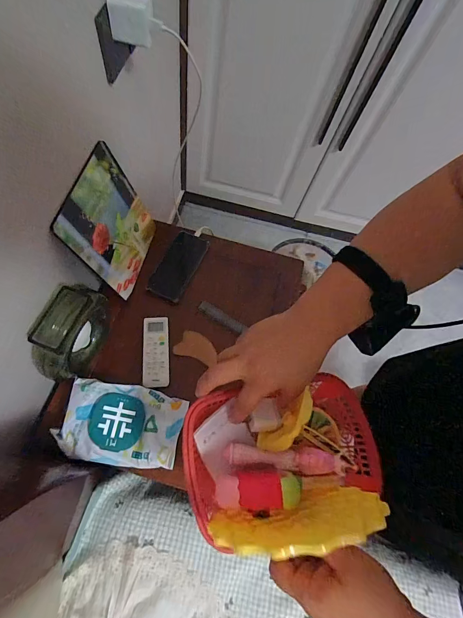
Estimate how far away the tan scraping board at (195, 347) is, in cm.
63.6
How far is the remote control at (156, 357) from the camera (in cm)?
62.1
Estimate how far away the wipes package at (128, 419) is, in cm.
53.5
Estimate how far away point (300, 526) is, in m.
0.290
